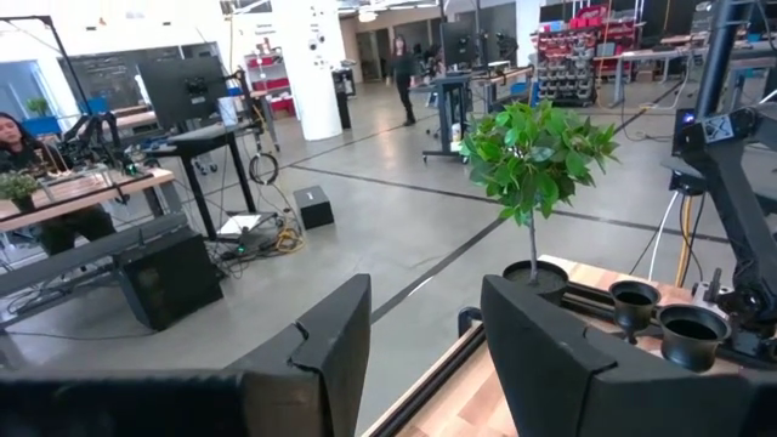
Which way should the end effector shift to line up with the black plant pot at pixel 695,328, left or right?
Right
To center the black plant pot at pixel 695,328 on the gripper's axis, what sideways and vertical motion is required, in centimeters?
Right 15.8 centimeters; down 7.4 centimeters
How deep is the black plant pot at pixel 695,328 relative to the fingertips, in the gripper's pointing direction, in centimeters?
8.7 centimeters
